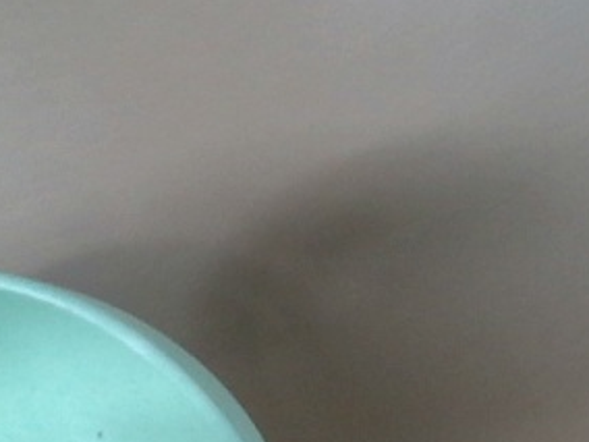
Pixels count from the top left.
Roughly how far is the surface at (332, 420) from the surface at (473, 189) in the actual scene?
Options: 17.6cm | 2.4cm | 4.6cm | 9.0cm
9.0cm
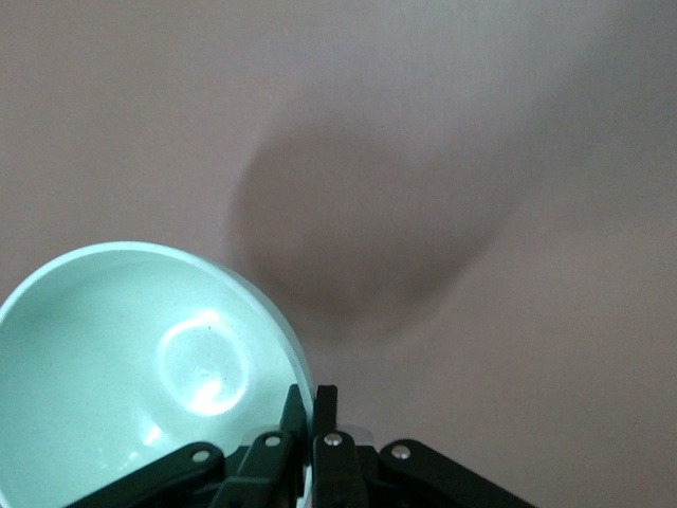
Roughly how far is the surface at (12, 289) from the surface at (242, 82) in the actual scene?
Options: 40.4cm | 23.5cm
23.5cm
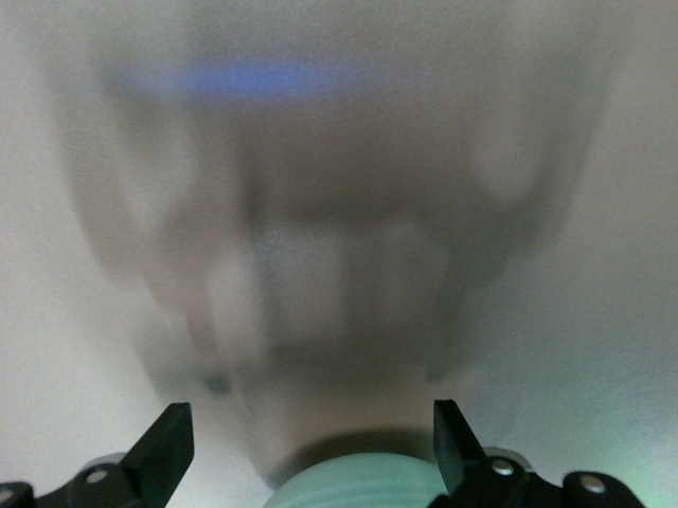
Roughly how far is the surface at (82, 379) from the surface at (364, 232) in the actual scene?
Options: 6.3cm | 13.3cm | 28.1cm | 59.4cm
13.3cm
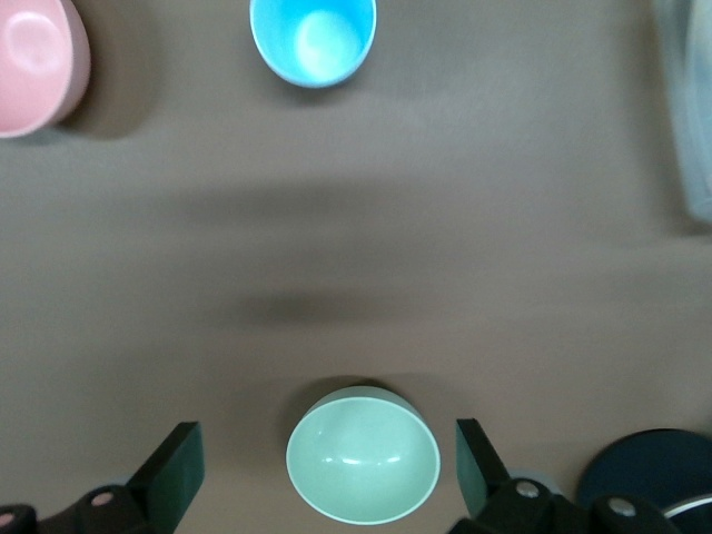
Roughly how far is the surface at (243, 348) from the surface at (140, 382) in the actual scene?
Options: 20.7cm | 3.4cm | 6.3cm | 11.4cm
11.4cm
